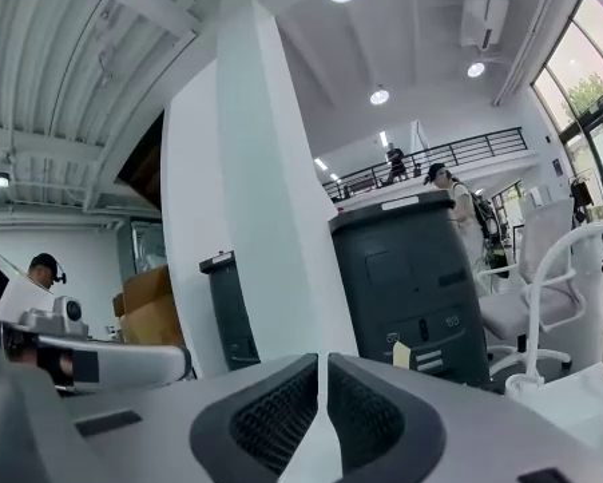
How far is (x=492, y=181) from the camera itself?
392.2 centimetres

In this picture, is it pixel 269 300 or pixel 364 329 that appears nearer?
pixel 269 300

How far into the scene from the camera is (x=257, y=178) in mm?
509

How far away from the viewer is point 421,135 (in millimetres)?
4742

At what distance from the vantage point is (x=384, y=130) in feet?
17.052

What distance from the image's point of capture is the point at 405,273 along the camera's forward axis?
24.37 inches

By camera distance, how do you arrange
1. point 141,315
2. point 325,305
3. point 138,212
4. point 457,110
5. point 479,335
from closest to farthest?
point 325,305 → point 479,335 → point 141,315 → point 138,212 → point 457,110

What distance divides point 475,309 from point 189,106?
7.465 feet

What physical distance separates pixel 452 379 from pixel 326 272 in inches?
25.52

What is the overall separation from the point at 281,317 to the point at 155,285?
1.061 meters

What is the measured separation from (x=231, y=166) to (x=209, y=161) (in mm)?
1219

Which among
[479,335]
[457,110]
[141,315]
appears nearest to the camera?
[479,335]

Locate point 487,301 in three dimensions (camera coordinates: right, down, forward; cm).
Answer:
(86.9, 27.0, 69.6)

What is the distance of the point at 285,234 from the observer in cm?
46.8

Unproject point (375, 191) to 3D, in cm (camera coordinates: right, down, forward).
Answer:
(196.3, -136.5, 519.7)

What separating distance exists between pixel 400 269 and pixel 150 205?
9.632 feet

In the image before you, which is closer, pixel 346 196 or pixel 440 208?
pixel 440 208

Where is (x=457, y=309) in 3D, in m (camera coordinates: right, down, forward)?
(0.548, 0.234, 0.565)

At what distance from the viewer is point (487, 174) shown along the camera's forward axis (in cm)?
376.0

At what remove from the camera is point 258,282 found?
0.500m

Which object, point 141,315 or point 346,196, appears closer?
point 141,315

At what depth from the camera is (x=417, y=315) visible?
594mm

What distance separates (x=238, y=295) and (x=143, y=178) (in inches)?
88.23
